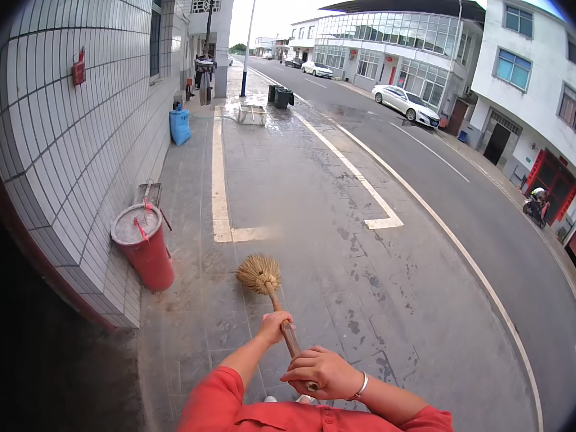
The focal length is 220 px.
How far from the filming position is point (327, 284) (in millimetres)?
1785

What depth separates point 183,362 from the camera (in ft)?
3.634

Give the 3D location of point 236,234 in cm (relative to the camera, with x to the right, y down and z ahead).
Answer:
(-47.7, 17.3, 202.1)

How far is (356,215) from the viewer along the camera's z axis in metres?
2.568

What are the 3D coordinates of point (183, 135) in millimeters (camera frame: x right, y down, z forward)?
(-1728, -1344, 3203)

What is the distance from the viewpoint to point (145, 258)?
1137 mm

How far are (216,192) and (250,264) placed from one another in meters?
1.232

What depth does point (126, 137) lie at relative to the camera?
134.0 centimetres

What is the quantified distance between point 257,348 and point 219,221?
5.764ft

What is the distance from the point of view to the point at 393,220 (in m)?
2.689

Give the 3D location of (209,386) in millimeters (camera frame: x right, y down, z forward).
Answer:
(-148, 319, 307)

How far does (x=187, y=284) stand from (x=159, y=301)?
0.273 meters

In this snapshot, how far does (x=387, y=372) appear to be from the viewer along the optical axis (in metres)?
1.232

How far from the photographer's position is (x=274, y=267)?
153.0cm

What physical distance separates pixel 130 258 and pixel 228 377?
1.151 meters

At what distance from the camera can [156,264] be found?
48.10 inches
